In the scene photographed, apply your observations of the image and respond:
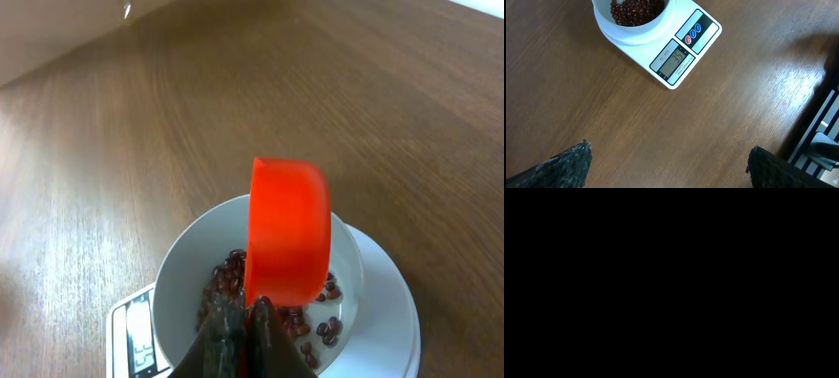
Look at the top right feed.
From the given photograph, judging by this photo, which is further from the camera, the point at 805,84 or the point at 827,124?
the point at 805,84

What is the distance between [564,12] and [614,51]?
0.133m

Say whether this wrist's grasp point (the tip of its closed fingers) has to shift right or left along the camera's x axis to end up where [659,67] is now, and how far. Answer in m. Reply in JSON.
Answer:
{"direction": "left", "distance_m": 0.023}

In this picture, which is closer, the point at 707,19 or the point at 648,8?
the point at 648,8

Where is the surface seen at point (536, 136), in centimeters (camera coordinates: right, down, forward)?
(-25.2, 7.7, 30.8)

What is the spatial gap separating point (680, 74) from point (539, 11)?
311mm

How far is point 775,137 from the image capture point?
30.8cm

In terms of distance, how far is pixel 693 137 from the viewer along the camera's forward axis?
30.7 cm

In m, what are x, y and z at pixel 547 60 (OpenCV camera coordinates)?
(-0.243, -0.066, 0.323)

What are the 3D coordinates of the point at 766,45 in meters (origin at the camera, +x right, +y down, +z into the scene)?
(0.182, -0.094, 0.325)

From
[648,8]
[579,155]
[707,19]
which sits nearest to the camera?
[579,155]

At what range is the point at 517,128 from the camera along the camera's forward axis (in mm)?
310

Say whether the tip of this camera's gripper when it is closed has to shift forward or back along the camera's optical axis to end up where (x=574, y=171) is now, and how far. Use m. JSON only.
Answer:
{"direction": "back", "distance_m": 0.017}

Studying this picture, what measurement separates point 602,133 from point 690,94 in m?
0.177

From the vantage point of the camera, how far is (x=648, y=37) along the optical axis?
287 millimetres

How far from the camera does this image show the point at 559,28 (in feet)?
1.082

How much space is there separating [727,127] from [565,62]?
0.330 metres

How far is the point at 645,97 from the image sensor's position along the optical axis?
315 mm

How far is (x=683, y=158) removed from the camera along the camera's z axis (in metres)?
0.304

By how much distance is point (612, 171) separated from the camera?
30.1 cm

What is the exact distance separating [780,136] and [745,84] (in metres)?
0.114

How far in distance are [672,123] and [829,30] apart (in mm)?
357

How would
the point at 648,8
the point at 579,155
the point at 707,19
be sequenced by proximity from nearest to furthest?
1. the point at 579,155
2. the point at 648,8
3. the point at 707,19

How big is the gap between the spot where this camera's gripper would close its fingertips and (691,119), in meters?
0.219

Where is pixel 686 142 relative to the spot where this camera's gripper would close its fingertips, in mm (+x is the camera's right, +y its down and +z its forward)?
(25, 54, 211)

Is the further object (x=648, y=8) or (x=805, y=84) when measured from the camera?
(x=805, y=84)

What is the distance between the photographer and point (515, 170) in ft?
0.991
